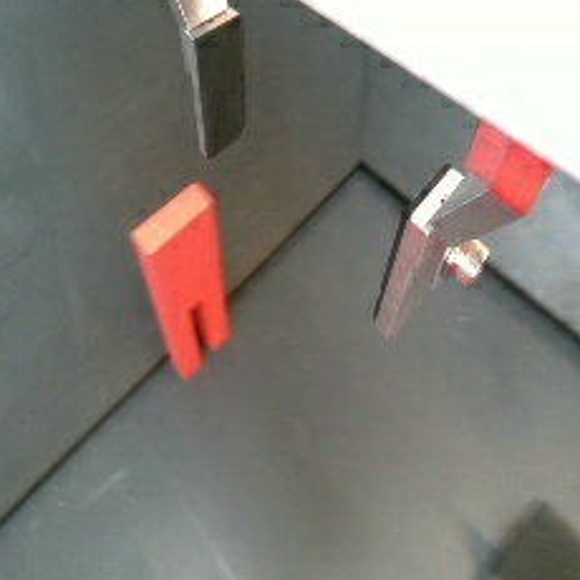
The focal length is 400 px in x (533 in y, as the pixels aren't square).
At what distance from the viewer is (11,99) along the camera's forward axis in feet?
0.689

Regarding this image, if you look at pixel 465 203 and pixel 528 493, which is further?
pixel 528 493

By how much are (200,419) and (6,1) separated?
0.695ft

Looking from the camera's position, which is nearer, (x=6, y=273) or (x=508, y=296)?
(x=6, y=273)

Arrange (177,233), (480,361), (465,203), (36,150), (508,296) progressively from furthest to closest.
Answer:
(508,296) > (480,361) > (36,150) > (177,233) > (465,203)

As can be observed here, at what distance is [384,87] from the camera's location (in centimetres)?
35.3

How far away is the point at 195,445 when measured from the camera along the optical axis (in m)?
0.249

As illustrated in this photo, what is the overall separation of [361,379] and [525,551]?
11.4 centimetres

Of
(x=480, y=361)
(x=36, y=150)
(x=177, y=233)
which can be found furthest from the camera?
(x=480, y=361)

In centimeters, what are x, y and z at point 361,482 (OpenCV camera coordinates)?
(4.4, 8.9, 24.4)

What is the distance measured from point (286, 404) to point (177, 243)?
0.114 meters

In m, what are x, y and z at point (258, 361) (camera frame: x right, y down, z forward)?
(-0.022, 0.038, 0.277)

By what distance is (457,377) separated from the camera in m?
0.280

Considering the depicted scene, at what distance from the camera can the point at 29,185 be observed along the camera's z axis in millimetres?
217

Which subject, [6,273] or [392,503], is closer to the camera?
[6,273]

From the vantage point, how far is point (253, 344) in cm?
28.3

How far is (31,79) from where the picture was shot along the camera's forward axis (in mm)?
215

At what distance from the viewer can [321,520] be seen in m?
0.233

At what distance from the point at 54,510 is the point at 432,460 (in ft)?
0.763

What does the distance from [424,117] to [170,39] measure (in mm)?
210

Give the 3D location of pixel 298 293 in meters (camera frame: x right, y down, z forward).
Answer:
(0.006, 0.002, 0.305)

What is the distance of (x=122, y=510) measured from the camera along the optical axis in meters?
0.229

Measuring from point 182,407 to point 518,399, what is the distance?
22.7cm
